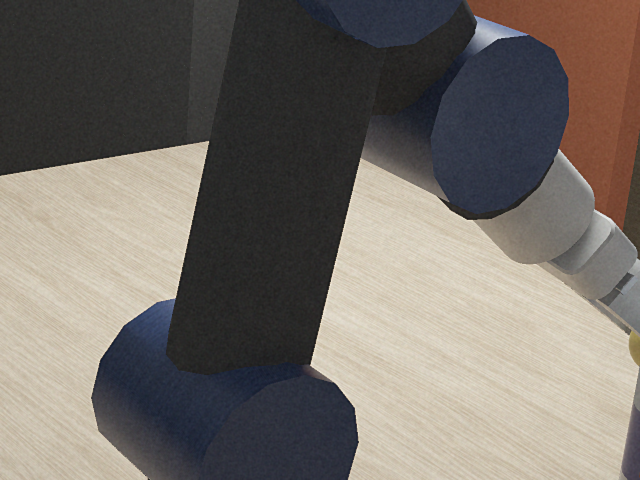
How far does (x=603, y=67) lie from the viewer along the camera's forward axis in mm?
2509

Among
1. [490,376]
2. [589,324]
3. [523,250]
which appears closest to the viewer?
[523,250]

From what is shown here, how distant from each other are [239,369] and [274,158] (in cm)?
11.4

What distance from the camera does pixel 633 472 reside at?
37.34 inches

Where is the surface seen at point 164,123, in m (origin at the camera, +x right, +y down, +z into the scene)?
(-0.221, -0.166, 2.119)

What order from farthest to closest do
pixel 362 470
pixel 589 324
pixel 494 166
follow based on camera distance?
pixel 589 324 > pixel 362 470 > pixel 494 166

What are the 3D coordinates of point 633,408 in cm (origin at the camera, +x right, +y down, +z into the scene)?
(19.9, 10.7, 94.7)

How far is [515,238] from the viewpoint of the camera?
35.96 inches

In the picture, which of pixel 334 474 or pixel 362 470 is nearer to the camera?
pixel 334 474

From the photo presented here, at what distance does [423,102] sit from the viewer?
0.806 meters

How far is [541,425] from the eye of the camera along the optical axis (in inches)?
45.43

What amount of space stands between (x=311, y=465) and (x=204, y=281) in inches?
4.59

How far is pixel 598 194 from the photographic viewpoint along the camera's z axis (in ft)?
8.420

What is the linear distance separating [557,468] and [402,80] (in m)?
0.412

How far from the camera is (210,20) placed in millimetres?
2041

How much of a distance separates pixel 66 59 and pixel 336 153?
1.609 m

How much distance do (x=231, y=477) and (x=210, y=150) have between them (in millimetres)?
169

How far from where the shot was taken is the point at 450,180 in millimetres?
821

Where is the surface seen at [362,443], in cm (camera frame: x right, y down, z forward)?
(3.2, 15.1, 110.4)

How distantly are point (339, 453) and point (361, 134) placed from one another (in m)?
0.175

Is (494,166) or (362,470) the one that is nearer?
(494,166)

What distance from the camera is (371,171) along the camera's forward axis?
1.687 meters

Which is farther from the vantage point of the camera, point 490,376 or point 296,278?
point 490,376
